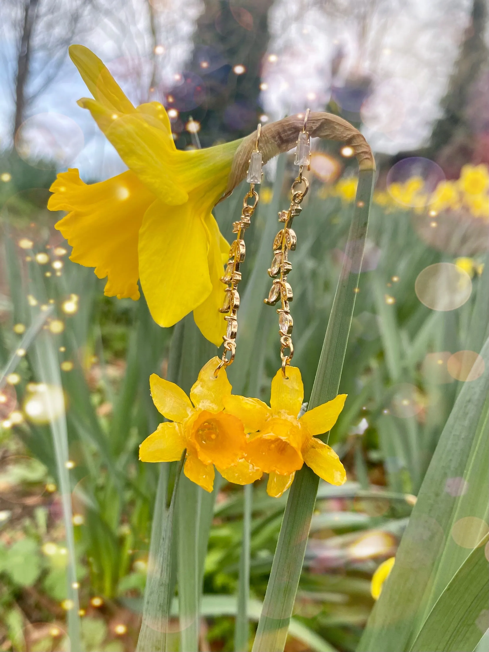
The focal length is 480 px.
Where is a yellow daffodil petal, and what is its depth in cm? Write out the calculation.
Location: (217, 294)
Opposite edges: (212, 216), (212, 341)
Span in pixels = 341 - 216 = 125 px
True span ~ 3.3 cm
Depth = focal length * true span / span in pixels = 480 * 3.3 / 125 = 12.7 cm
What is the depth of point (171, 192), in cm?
10.9
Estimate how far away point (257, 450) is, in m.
0.109
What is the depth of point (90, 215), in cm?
12.1
